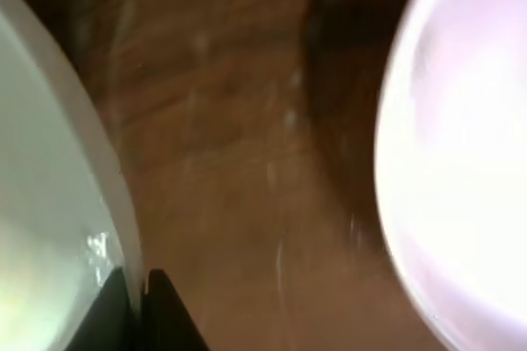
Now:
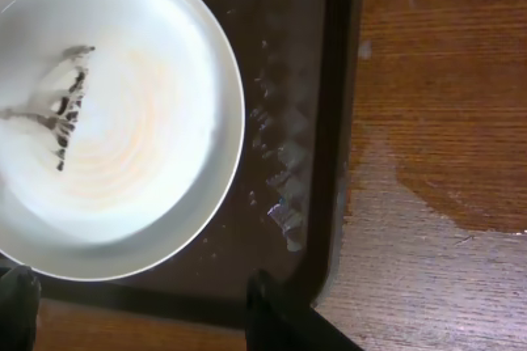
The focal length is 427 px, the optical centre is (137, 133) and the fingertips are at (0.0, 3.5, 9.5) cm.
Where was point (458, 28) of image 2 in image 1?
[206, 184]
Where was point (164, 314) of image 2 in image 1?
out of view
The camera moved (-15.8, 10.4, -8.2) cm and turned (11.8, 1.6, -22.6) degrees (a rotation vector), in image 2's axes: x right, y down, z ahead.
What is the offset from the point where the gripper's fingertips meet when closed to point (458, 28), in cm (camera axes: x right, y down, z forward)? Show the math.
In image 1: (206, 184)
Lens distortion: small
With the camera's turn undone = (206, 184) rotated by (-11.8, -1.6, 22.6) degrees = (154, 296)
Shift in x = 154 - 458 = -304 px
Pixels from centre = 154 - 137 = 17 px
Depth = (focal length * move right - pixels from centre * move ahead) / shift = (427 * (-15.8) - 17 * (-8.2)) / (-304) = (-6746.6 - (-139.4)) / (-304) = -6607.2 / (-304) = 21.7 cm
Right of the camera: about 16.5 cm
Down from the camera: about -5.4 cm
Offset = (right, down, depth) - fingertips = (16.5, -5.4, 21.7) - (0.0, 3.5, 9.5) = (16.5, -8.9, 12.2) cm
Between the fingers? no
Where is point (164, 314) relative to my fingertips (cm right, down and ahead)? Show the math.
In image 1: out of view, so can't triangulate
Depth by eye: about 24.6 cm
Right of the camera = (x - centre x) * depth / focal length = (164 - 137) * 24.6 / 427 = 1.6 cm
Down from the camera = (y - centre y) * depth / focal length = (314 - 133) * 24.6 / 427 = 10.4 cm
Offset = (right, down, depth) - fingertips = (1.6, 10.4, 24.6) - (0.0, 3.5, 9.5) = (1.6, 6.9, 15.1) cm
Between the fingers? no
